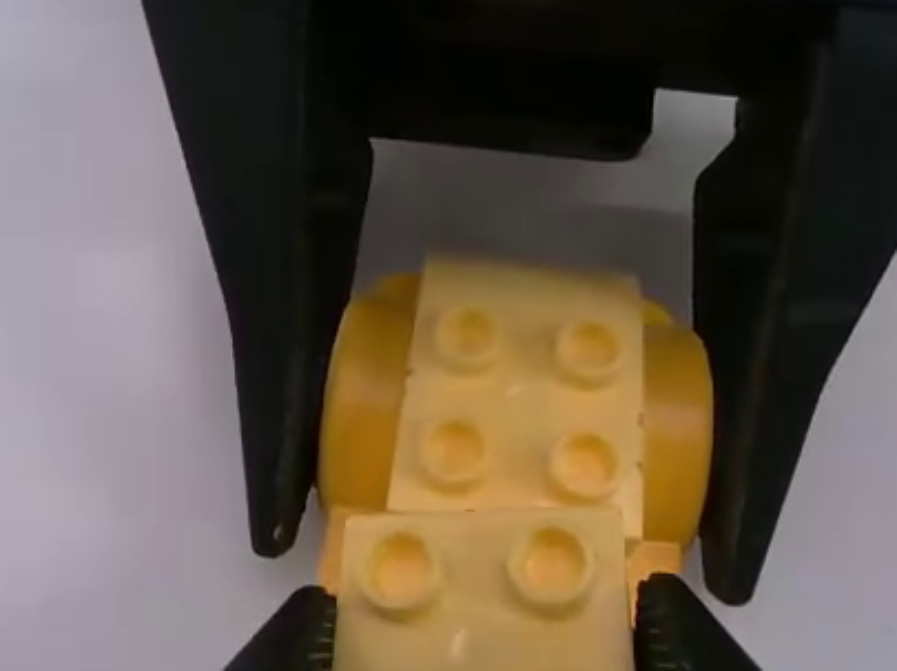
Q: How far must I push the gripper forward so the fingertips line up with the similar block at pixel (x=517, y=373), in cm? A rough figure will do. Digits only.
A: 3
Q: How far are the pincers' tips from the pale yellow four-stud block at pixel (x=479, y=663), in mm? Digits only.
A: 5
